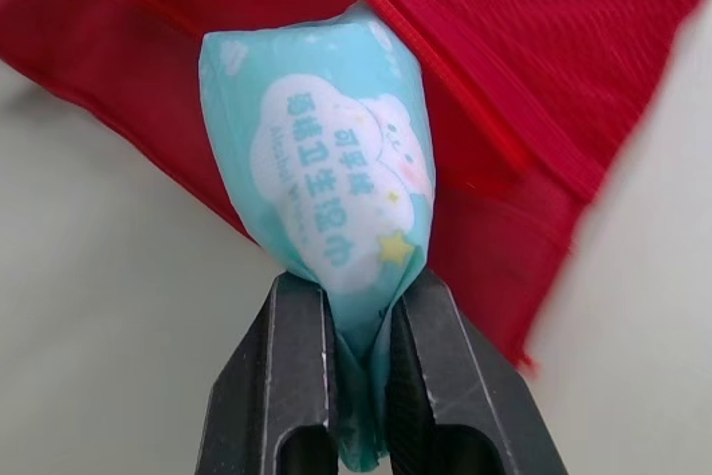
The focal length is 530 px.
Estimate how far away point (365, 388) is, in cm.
7.5
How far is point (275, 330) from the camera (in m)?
0.07
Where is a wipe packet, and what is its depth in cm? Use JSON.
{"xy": [322, 167], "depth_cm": 7.4}
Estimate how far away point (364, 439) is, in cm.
7.5
